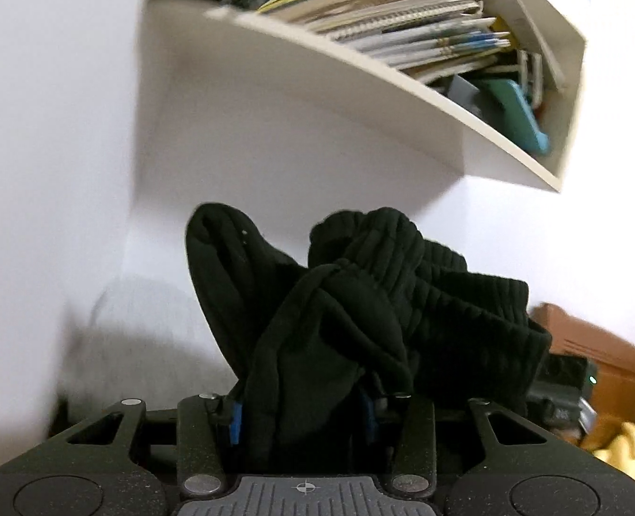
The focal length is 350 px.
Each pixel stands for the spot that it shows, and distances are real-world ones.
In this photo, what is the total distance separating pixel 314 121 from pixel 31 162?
0.420 meters

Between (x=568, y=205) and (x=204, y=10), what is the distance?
0.842 meters

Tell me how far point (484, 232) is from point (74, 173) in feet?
2.248

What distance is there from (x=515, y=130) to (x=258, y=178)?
0.391 m

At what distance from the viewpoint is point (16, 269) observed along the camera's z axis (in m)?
0.194

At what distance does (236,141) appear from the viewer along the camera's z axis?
0.513 m

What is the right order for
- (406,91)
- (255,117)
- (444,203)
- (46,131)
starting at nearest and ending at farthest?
1. (46,131)
2. (406,91)
3. (255,117)
4. (444,203)

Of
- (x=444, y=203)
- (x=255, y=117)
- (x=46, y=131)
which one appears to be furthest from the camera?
(x=444, y=203)

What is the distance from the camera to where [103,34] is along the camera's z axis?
20.7 cm

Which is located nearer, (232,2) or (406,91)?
(232,2)

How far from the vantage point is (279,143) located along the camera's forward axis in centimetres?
53.0

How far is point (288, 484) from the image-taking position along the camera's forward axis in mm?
57

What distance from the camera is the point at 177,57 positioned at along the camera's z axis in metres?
0.418

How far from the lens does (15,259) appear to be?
0.624 ft

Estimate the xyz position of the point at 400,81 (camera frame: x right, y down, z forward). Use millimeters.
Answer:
(85, -181, 325)

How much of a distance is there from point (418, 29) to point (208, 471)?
41.4cm

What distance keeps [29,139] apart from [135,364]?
27.8cm

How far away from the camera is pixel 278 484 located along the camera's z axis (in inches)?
2.24

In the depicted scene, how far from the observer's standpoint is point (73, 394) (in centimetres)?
30.2

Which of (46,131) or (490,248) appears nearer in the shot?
(46,131)

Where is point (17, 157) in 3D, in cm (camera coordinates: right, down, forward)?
(-19.4, -7.2, 16.4)

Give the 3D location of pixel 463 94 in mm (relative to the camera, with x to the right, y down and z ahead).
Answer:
(184, -210, 389)

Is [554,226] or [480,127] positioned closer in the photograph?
[480,127]
